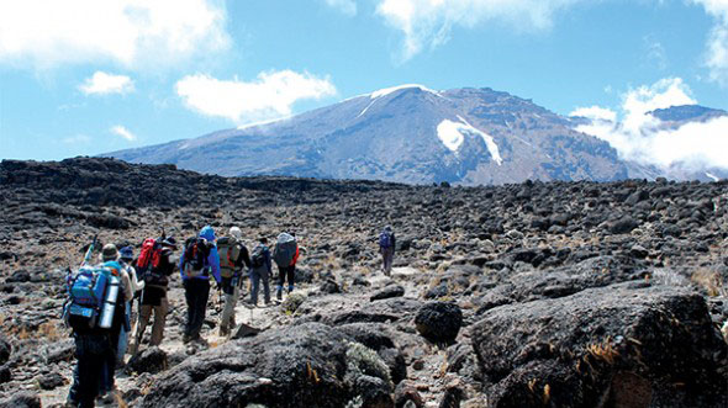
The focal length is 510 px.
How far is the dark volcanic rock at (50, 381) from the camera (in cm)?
642.6
